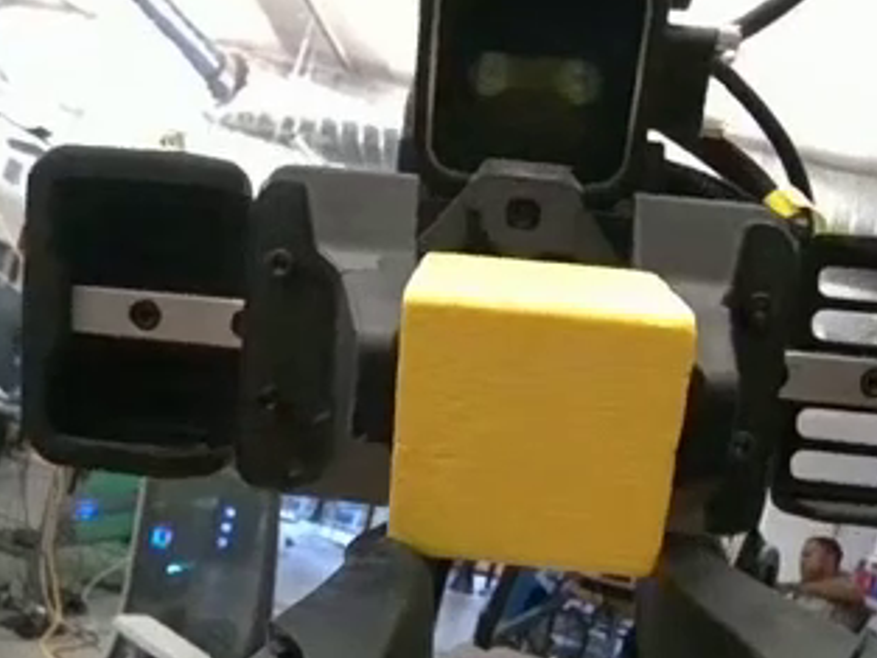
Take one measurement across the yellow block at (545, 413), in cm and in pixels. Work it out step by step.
Actual span ≈ 3.1 cm
Edge pixels: (396, 398), (680, 428)
Span in the image = √((680 − 396)² + (428 − 398)²) = 286 px
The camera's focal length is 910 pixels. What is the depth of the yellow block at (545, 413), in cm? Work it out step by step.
Distance = focal length × actual span ÷ span in the image = 910 × 3.1 ÷ 286 = 9.9 cm
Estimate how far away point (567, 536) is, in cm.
9.9
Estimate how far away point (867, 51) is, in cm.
274.8
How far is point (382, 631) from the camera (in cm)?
7.7
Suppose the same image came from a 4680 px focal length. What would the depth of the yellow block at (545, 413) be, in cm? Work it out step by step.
Distance = focal length × actual span ÷ span in the image = 4680 × 3.1 ÷ 286 = 50.7 cm
